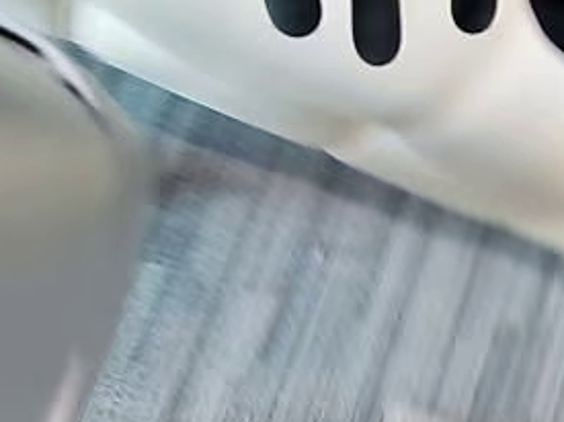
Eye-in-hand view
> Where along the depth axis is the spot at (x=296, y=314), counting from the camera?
The spot at (x=296, y=314) is at a depth of 59.2 cm.
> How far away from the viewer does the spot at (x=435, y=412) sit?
The distance from the camera to the spot at (x=435, y=412) is 62.9 cm.
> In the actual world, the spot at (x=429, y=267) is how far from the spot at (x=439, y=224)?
The distance of the spot at (x=429, y=267) from the spot at (x=439, y=224) is about 4.5 cm.
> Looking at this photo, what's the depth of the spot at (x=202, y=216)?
The range from the camera to the spot at (x=202, y=216) is 57.2 cm.
